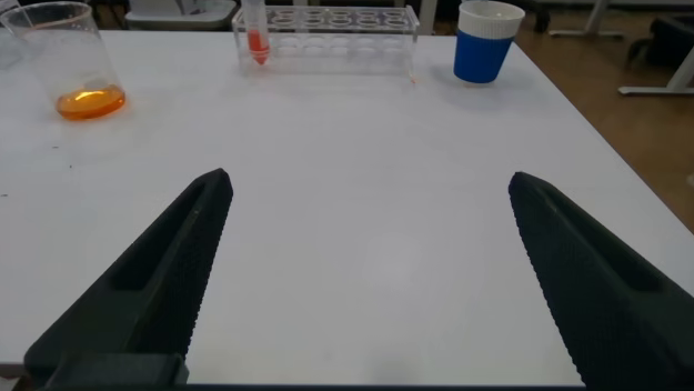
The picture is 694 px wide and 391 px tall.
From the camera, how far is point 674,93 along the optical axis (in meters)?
2.048

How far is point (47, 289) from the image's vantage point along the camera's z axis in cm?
25.3

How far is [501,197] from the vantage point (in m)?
0.332

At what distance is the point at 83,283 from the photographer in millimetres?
256

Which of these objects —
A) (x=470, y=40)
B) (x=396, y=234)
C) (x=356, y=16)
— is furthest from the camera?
(x=356, y=16)

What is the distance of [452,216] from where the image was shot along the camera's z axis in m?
0.315

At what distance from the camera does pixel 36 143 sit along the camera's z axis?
1.244ft

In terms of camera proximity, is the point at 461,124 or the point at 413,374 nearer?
the point at 413,374

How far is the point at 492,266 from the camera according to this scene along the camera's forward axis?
0.277 m

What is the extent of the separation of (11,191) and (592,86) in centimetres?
258.8

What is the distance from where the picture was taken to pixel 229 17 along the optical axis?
2.059m

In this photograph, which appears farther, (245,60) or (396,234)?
(245,60)

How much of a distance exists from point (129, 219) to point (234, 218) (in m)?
0.090

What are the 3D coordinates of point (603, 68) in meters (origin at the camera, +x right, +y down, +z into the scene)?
(1.645, -0.815, 2.307)

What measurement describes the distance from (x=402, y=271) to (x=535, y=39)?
9.867 ft

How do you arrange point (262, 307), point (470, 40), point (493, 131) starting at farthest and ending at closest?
point (470, 40) > point (493, 131) > point (262, 307)

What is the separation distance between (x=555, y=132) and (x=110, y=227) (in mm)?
462

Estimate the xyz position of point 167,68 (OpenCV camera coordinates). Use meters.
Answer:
(-0.263, -0.186, 0.522)

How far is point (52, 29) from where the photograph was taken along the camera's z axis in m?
0.344

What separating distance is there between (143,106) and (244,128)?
0.144 m

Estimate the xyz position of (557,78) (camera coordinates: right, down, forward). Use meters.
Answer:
(1.279, -0.710, 2.184)

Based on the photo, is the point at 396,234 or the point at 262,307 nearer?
the point at 262,307

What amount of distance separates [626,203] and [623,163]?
0.216 ft
